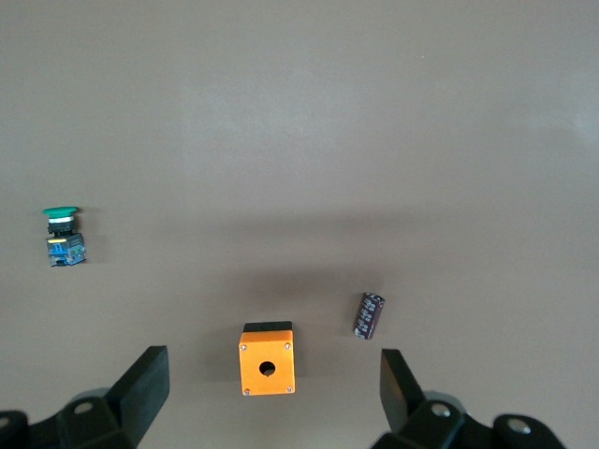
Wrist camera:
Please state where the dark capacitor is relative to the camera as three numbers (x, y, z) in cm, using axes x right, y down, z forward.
9.7, 12.7, 52.3
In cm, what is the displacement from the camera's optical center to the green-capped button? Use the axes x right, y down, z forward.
-32.0, 1.2, 47.9
